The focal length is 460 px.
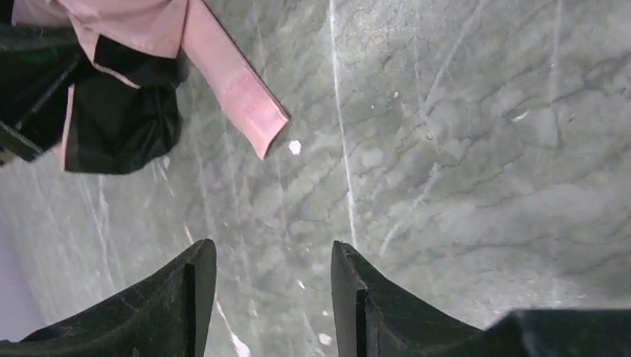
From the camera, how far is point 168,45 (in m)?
0.223

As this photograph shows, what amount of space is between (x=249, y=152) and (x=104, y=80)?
3.30 inches

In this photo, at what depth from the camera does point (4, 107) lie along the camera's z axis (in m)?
0.200

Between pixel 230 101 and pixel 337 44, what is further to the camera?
pixel 230 101

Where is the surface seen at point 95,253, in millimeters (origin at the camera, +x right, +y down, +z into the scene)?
(-204, 70, 407)

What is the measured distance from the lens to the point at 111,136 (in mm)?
240

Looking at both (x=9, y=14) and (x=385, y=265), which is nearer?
(x=385, y=265)

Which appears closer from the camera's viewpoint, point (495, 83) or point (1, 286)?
point (495, 83)

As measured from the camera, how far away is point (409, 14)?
0.150 m

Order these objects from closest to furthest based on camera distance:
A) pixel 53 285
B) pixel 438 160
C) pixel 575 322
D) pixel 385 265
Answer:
pixel 575 322
pixel 438 160
pixel 385 265
pixel 53 285

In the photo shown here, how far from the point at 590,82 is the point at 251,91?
0.133 m

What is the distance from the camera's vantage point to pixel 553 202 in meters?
0.135

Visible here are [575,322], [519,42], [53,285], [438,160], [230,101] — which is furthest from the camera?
[53,285]

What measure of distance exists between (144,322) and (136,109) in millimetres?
187

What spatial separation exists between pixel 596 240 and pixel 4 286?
0.739m

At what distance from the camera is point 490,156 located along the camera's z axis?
14.4 cm

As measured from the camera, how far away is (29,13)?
0.208 m

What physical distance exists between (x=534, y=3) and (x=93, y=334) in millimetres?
131

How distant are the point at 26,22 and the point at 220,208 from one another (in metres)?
0.131

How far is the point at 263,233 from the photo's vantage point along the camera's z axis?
230 millimetres

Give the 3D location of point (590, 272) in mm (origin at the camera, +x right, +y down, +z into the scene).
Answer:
(79, 27, 133)

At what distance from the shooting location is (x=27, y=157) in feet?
0.712

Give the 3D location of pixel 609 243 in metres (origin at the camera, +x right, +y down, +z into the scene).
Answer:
(0.081, 0.018, 0.128)
